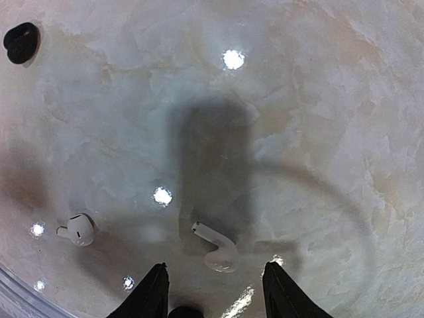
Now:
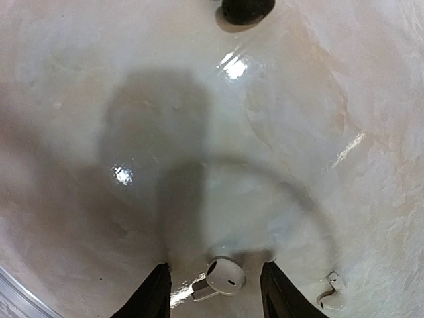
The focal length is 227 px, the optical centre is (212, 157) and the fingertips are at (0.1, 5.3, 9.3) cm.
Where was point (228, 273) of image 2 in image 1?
[81, 227]
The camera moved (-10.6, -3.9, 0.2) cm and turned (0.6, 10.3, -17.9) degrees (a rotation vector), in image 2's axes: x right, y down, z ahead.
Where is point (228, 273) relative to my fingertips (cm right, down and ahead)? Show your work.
Match in image 1: (81, 227)
Lens distortion: too large to triangulate
Estimated depth ≈ 9.1 cm
Right of the camera ≈ 0.7 cm
Down from the camera ≈ 5.1 cm
Offset = (right, down, depth) - fingertips = (0.7, 5.1, 9.1) - (0.1, 5.3, 9.3) = (0.6, -0.2, -0.2) cm
Between the fingers? yes
